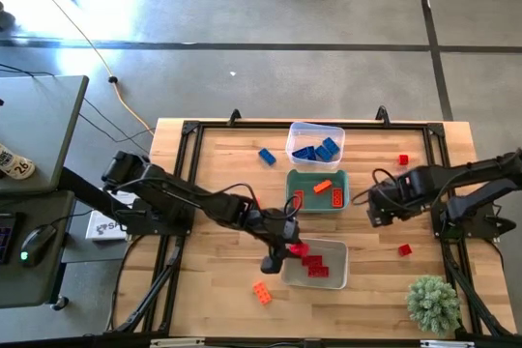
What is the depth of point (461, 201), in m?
0.888
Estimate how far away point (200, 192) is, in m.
0.702
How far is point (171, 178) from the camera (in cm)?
67.5
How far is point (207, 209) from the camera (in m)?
0.708
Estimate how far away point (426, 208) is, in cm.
82.2
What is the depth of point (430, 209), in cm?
82.7
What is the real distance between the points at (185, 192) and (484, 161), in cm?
65.3
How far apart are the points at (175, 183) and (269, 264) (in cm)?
30.1
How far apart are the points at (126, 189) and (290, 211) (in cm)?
39.9
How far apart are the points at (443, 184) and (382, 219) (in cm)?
20.5
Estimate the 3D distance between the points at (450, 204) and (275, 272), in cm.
54.9
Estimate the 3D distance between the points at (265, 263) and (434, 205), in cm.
47.3
